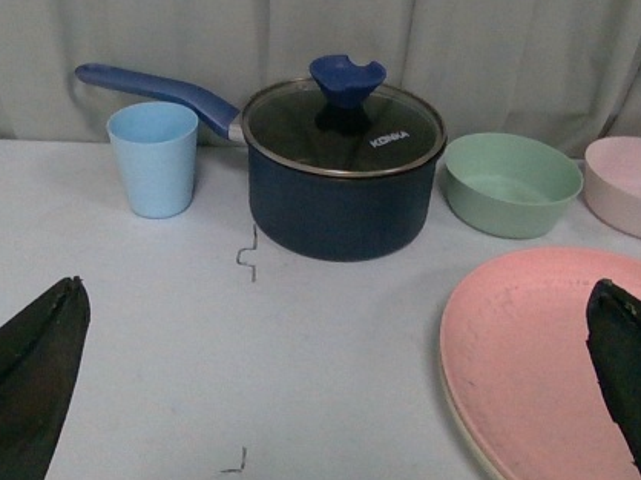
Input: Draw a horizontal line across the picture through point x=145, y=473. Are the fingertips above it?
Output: yes
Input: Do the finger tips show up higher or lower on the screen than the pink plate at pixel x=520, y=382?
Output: higher
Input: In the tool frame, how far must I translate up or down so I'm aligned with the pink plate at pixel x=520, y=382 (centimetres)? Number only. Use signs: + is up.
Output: -25.0
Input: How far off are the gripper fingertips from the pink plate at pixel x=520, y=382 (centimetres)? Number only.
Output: 34.6
